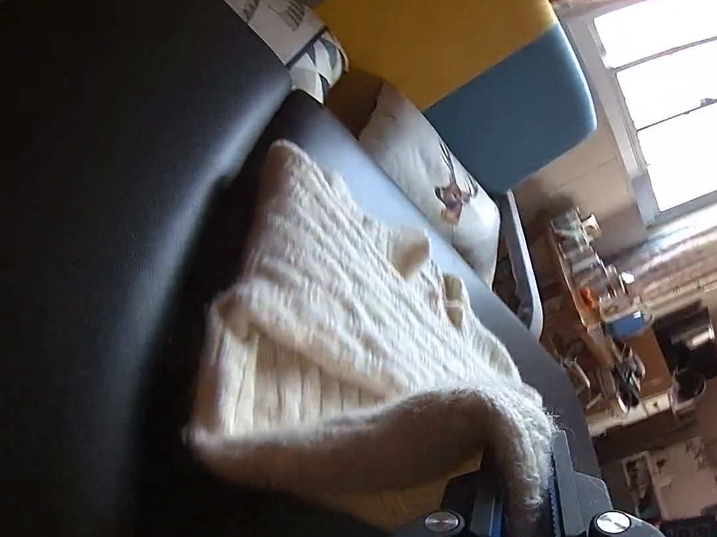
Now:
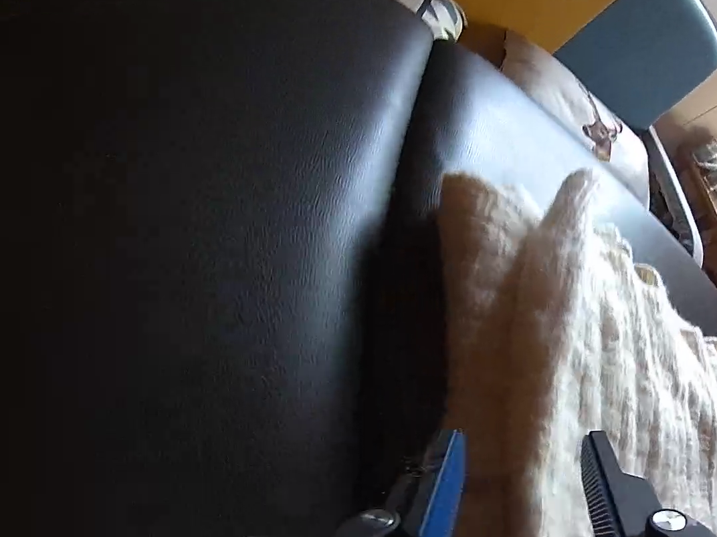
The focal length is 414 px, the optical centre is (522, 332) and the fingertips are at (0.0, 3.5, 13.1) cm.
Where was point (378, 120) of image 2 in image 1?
[212, 164]
